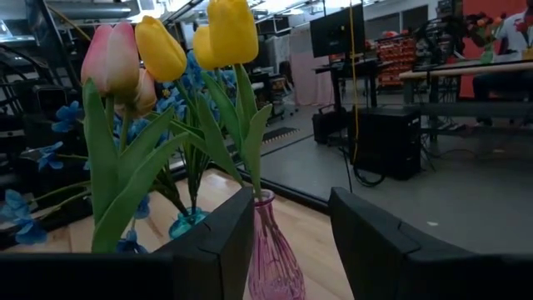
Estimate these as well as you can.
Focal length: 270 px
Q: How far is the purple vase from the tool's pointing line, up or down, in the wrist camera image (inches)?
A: Looks like 6.8 inches down.
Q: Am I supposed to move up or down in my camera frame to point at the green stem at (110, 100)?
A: Camera frame says up.
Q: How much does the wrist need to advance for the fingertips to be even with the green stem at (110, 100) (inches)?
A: Roughly 3.3 inches ahead of the tips.
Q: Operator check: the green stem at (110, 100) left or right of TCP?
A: Left, no doubt.
